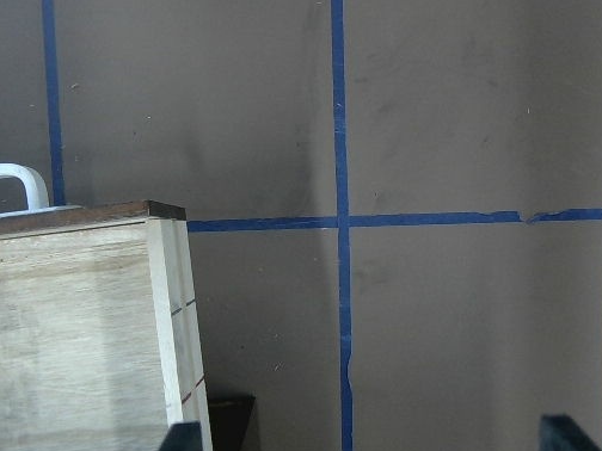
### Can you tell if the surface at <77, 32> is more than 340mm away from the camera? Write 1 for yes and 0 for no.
1

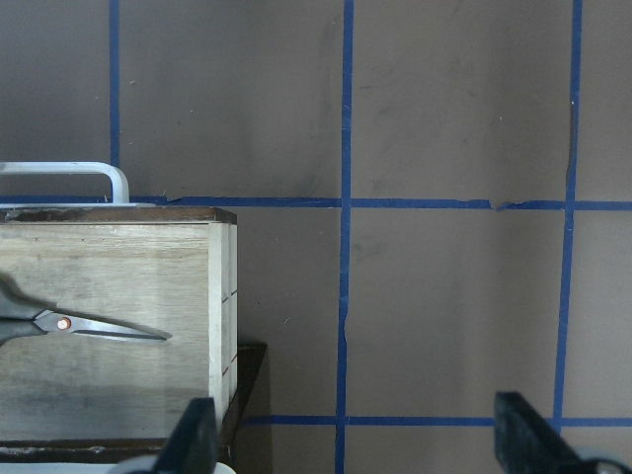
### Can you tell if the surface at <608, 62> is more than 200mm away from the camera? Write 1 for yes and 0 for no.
1

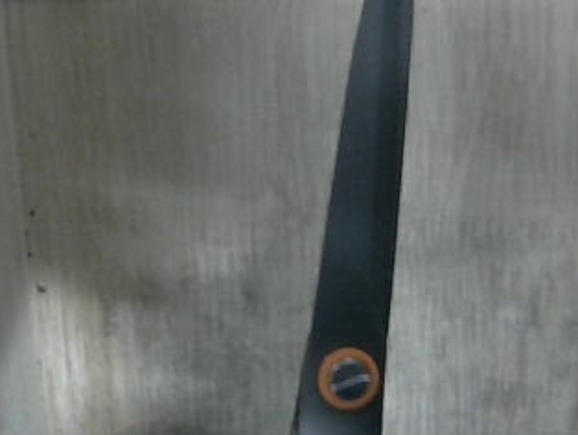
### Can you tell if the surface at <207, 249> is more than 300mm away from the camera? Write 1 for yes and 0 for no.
0

